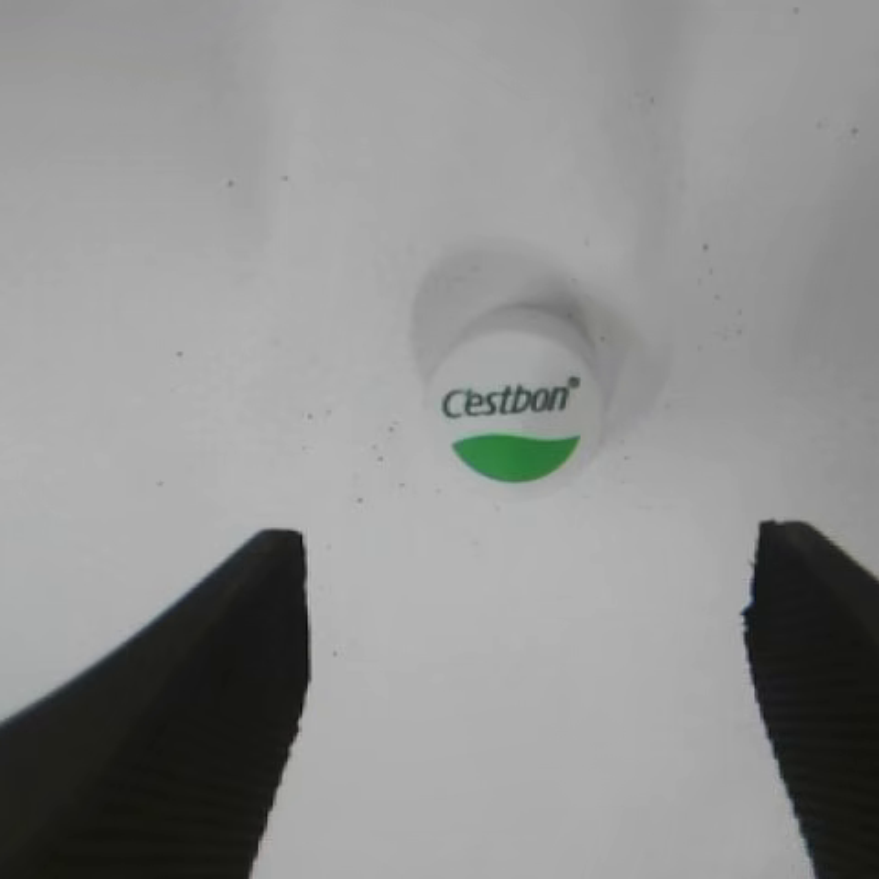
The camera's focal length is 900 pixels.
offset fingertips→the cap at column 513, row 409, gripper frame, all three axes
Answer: left 0.1 inches, up 0.7 inches and forward 0.8 inches
